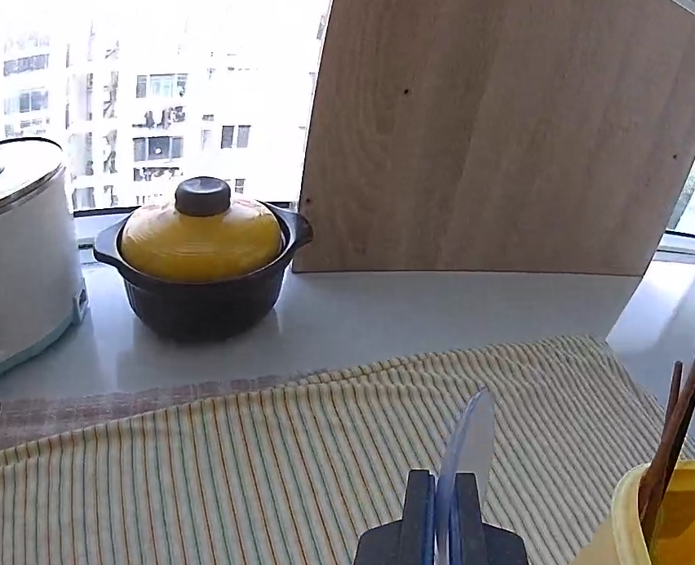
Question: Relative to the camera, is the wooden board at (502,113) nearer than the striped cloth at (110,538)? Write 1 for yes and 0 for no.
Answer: 0

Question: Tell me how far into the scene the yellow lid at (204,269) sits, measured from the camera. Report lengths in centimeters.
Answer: 38.5 cm

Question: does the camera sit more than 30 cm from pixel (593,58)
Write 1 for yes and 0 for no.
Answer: 1

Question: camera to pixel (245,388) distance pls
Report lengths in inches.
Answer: 15.4 in

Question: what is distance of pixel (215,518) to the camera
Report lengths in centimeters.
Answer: 29.1 cm

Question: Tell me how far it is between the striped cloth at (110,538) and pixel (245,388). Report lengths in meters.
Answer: 0.164 m

